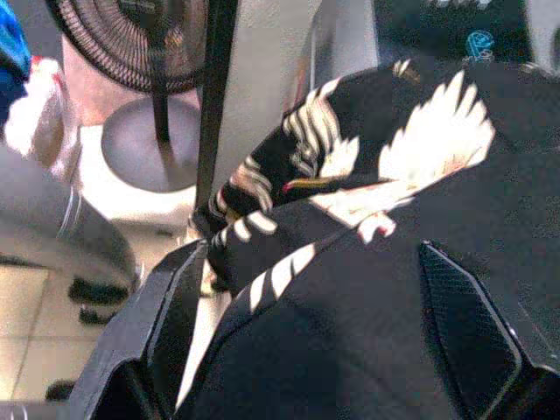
Give me the range from the camera to pixel x=434, y=50. No need to be exact.
196 mm
Range to the standing fan at x=144, y=52? No need to be exact.
612 mm
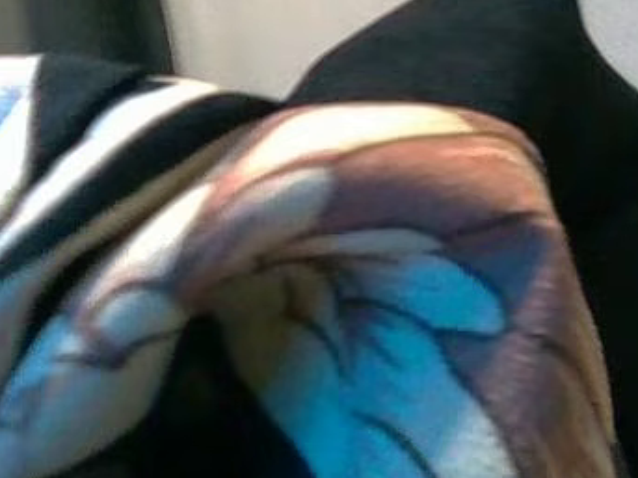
Give me the range from the camera to pixel x=265, y=246. No need to be exact.
63 mm
Range to pixel x=283, y=186? No need to be exact.
63 mm
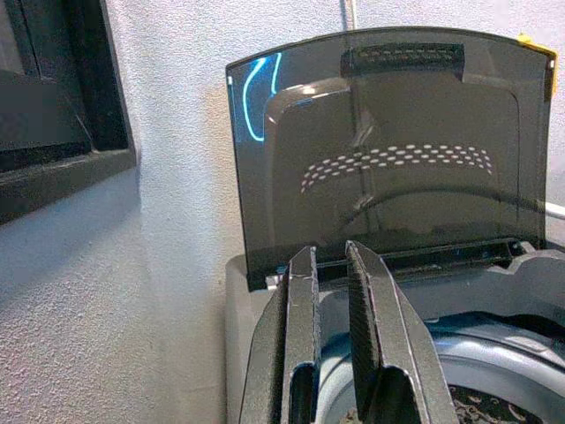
Give me the range from the camera to the grey textured wall at x=176, y=266. No need to be exact.
635 mm
Range to pixel x=296, y=132? No need to be exact.
454 mm
